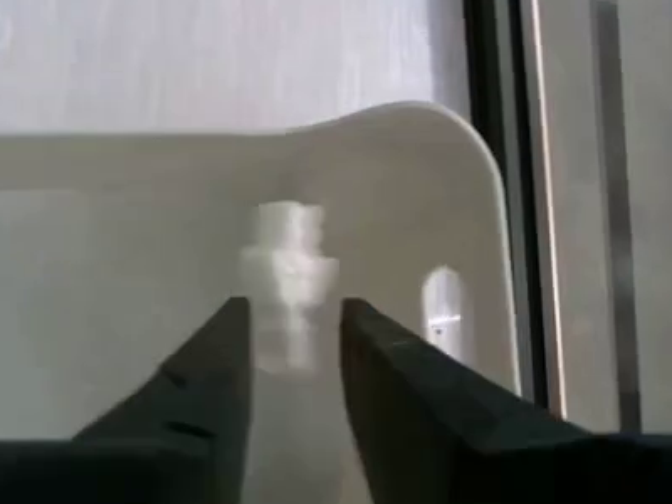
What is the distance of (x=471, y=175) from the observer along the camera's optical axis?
13.2 cm

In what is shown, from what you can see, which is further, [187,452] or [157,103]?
[157,103]

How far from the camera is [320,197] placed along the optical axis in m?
0.183

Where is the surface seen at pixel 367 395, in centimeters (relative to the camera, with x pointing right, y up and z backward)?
(0.5, -2.3, -9.1)

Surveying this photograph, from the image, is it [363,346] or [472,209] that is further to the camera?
[472,209]

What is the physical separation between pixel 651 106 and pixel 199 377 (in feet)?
0.964

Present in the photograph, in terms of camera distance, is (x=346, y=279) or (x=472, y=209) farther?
(x=346, y=279)

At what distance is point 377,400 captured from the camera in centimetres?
8.6

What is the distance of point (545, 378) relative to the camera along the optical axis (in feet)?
0.741

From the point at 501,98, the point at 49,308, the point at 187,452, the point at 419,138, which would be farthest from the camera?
the point at 501,98

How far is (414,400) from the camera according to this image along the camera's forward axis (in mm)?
74

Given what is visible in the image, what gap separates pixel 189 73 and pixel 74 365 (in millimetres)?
104

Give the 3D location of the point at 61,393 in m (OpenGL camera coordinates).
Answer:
(-0.084, -0.044, -0.157)

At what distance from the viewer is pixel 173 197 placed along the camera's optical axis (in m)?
0.173

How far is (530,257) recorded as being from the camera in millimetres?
224

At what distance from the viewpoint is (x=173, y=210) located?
0.173 m

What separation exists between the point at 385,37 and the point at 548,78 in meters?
0.090

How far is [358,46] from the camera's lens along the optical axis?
0.690ft

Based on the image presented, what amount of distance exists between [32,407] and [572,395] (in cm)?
22.4

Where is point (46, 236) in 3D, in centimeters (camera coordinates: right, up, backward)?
(-8.9, 0.5, -15.6)

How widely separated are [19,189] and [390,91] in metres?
0.139

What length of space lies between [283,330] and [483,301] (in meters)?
0.073

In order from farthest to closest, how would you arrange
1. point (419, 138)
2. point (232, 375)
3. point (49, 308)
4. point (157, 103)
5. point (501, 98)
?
1. point (501, 98)
2. point (157, 103)
3. point (49, 308)
4. point (419, 138)
5. point (232, 375)
